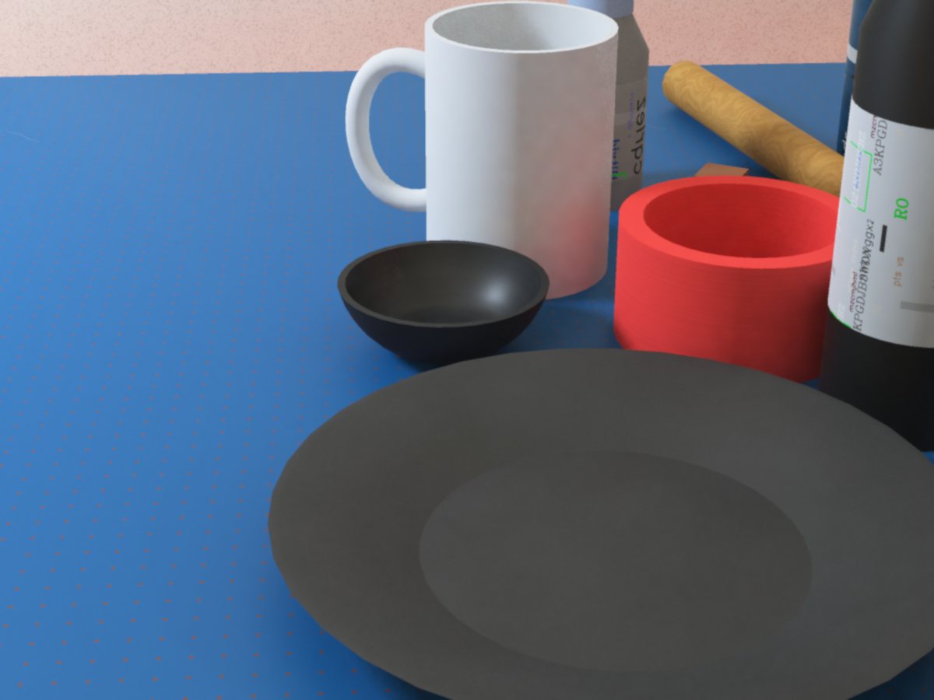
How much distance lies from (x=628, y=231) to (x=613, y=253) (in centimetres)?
10.3

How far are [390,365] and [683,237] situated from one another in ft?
0.45

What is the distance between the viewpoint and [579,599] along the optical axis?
46.4cm

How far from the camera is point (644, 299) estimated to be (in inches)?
23.50

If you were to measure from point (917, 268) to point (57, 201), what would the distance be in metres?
0.42

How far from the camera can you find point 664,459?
535 mm

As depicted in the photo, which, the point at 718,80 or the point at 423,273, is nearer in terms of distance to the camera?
the point at 423,273

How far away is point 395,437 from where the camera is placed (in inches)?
20.77

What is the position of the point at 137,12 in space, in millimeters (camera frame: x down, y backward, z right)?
(-220, -1041, -215)

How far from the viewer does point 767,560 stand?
1.581ft

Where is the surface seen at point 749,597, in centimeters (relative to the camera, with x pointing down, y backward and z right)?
(7.2, -46.5, 8.2)

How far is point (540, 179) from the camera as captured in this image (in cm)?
63.4

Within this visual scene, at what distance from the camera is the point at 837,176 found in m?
0.72

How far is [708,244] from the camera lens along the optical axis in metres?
0.66

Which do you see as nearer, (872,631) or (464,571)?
(872,631)

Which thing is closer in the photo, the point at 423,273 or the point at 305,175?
the point at 423,273

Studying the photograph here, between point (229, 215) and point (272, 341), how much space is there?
0.448ft
